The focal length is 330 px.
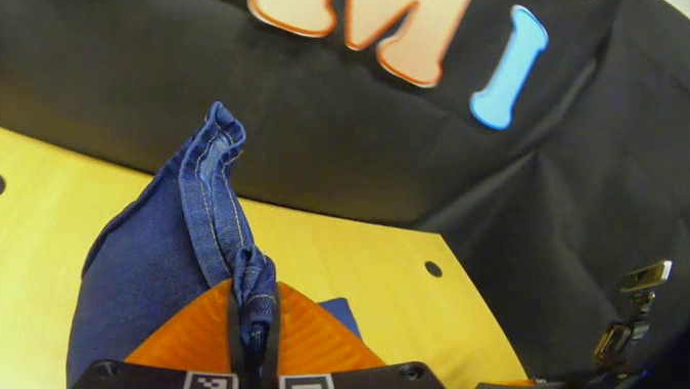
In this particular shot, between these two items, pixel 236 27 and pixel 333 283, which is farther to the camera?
pixel 333 283

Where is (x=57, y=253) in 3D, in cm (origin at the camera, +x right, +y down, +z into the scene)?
(-32.3, 9.6, 26.9)

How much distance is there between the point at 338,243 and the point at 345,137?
228mm

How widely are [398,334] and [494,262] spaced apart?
44.7 cm

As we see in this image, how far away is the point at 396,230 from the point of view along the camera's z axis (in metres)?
0.774

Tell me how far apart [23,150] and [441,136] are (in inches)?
28.41

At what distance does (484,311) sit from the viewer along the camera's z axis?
690 mm

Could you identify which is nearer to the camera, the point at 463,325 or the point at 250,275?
the point at 250,275

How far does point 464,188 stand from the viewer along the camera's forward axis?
74.7 centimetres

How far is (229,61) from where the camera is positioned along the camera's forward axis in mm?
366

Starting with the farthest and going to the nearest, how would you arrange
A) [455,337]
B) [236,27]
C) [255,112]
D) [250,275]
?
[455,337] → [255,112] → [236,27] → [250,275]

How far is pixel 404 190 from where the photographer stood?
0.675 metres

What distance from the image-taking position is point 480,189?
0.778m

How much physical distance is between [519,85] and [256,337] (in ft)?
2.207

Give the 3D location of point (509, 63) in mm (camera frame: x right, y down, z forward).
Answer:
(327, -253, 517)

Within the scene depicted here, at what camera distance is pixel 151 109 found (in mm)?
380

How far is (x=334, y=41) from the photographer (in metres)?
0.387
